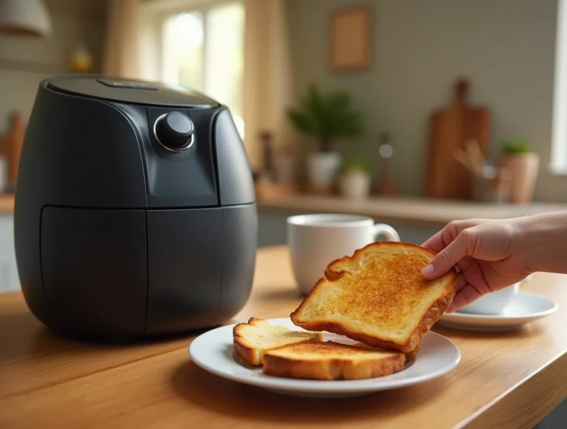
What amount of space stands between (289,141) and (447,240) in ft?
8.81

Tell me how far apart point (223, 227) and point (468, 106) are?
222cm

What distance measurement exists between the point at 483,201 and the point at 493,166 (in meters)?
0.18

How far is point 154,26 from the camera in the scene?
4406 mm

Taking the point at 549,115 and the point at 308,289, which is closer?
the point at 308,289

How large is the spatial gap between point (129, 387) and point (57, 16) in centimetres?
440

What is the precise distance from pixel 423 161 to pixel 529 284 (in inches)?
74.2

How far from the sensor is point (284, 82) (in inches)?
132

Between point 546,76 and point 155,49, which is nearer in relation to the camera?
point 546,76

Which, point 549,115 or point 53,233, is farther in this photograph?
point 549,115

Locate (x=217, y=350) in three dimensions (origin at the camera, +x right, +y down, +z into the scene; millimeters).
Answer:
(-62, 128, 549)

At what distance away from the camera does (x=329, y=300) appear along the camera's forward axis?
0.64 m

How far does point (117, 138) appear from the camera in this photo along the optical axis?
0.61 meters

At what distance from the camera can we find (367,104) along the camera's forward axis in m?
3.04

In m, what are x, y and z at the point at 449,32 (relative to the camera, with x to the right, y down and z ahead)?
(0.77, -0.84, 2.69)

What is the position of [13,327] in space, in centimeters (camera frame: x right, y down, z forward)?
(-32, 13, 69)

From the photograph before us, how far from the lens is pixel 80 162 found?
608 millimetres

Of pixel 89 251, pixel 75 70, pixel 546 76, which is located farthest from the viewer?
pixel 75 70

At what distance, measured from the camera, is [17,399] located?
1.53 feet

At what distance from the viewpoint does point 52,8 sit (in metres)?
4.24

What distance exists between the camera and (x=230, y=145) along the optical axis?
69 centimetres

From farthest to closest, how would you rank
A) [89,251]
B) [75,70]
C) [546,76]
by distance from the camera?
[75,70] > [546,76] > [89,251]

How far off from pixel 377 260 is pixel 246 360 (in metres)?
0.23
